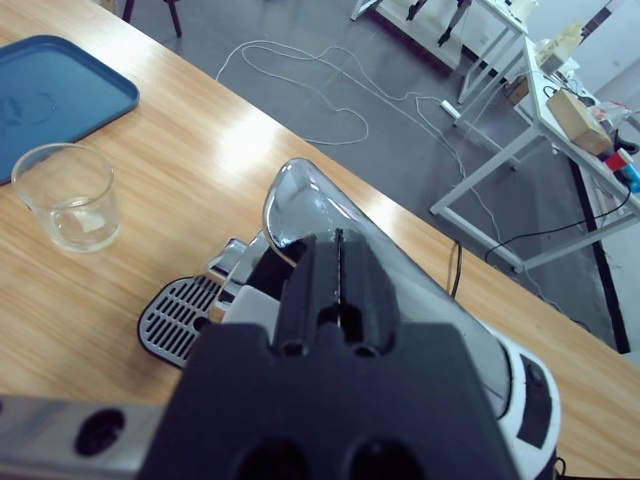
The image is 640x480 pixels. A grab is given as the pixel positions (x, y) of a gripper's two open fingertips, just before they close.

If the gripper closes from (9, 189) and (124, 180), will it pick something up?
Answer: Yes

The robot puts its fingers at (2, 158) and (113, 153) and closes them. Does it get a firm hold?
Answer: No

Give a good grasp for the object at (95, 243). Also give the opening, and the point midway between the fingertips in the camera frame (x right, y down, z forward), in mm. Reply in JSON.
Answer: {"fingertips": [[8, 197], [122, 176]], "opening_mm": 90, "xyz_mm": [-240, -63, 271]}

